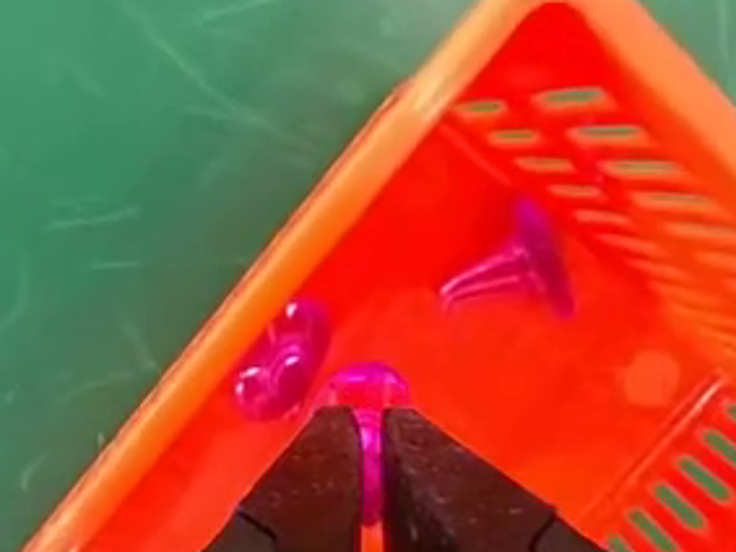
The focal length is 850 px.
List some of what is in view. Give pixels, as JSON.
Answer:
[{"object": "small purple trinket", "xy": [365, 391]}]

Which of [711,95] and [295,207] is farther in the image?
[295,207]

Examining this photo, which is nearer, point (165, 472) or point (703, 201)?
point (703, 201)

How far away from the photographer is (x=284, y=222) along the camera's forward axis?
14.8 cm

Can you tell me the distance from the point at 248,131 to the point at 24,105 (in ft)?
0.12

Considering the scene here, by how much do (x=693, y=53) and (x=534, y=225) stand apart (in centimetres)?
4.2

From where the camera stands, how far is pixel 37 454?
0.494ft

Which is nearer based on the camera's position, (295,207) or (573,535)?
(573,535)

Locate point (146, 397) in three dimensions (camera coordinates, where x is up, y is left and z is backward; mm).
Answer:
(-22, 41, -152)

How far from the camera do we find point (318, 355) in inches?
5.97

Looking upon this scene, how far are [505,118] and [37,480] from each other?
10.5 centimetres

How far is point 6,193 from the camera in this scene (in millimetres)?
136

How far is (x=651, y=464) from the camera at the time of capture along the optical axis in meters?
0.17

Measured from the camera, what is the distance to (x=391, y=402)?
6.22 inches

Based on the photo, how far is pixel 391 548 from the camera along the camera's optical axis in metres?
0.09

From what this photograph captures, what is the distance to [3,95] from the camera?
13.2cm

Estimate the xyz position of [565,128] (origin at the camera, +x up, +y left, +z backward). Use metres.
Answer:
(0.020, -0.027, -0.119)
